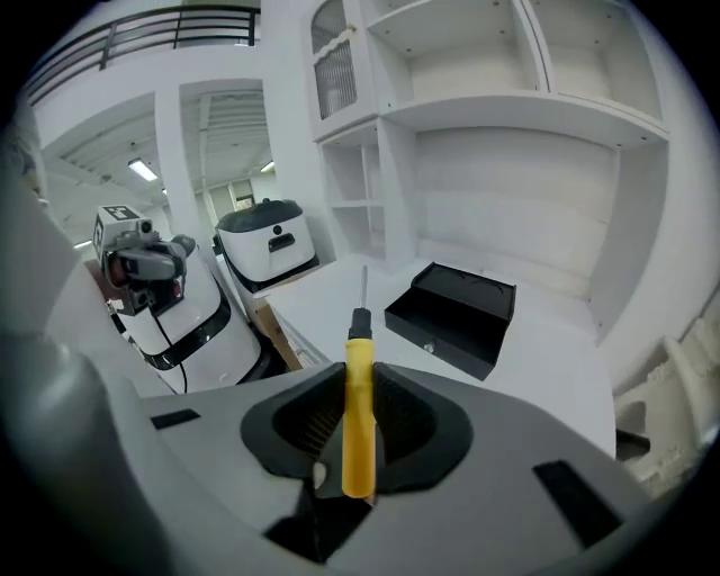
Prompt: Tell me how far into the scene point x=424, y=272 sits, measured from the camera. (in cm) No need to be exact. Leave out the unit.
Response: 45

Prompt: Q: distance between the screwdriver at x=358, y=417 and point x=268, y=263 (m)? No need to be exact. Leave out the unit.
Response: 0.97

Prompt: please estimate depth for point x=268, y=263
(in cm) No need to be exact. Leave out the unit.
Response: 89

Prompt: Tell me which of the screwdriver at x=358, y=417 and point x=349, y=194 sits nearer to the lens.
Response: screwdriver at x=358, y=417

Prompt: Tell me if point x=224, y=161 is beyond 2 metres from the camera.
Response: Yes

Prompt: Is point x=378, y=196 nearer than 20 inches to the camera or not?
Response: No

